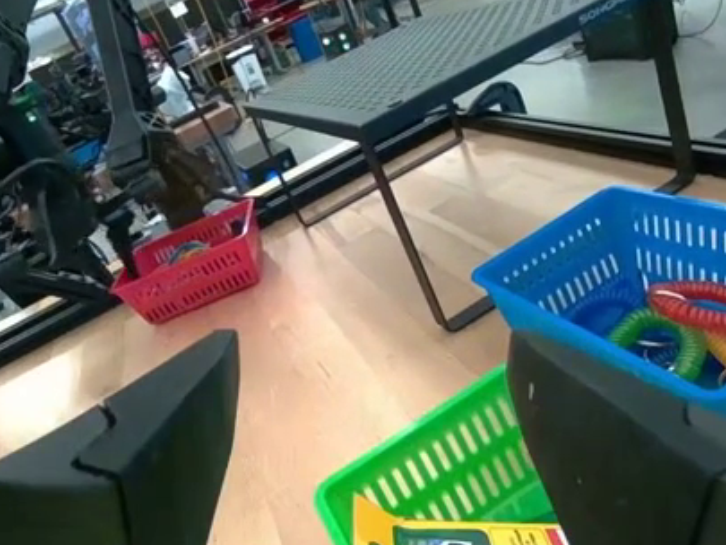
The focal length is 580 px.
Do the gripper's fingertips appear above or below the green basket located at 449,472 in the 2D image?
above

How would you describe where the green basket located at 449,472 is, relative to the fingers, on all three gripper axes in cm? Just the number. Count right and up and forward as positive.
[+4.3, -12.2, +10.9]

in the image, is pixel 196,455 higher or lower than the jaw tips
lower

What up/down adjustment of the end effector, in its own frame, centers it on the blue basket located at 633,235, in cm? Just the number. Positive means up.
-5.5

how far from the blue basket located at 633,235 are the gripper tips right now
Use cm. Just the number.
29.8

